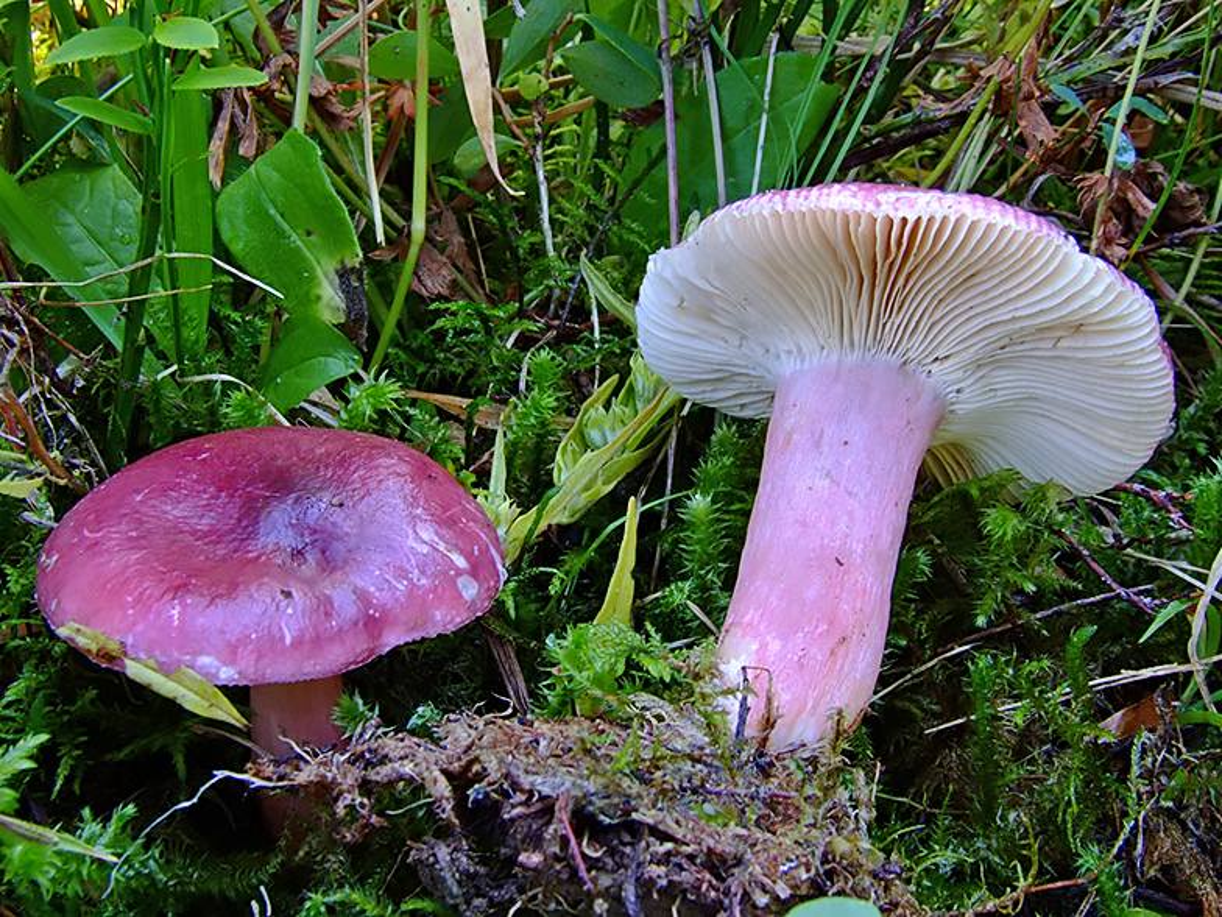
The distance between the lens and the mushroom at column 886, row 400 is 7.8 inches.
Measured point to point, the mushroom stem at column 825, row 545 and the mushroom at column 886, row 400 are 1.1 inches apart.
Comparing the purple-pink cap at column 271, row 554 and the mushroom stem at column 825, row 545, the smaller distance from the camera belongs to the purple-pink cap.
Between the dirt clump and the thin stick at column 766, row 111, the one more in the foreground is the dirt clump.
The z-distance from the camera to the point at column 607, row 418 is 8.5 inches.
